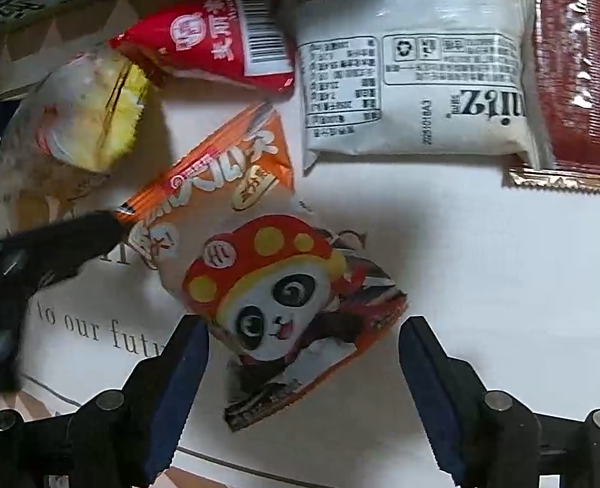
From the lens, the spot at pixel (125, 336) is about 20 cm away.
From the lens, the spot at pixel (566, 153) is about 12 cm away.
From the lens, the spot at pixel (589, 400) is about 14 cm away.
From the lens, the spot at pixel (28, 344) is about 25 cm away.
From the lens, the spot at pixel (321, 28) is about 13 cm away.
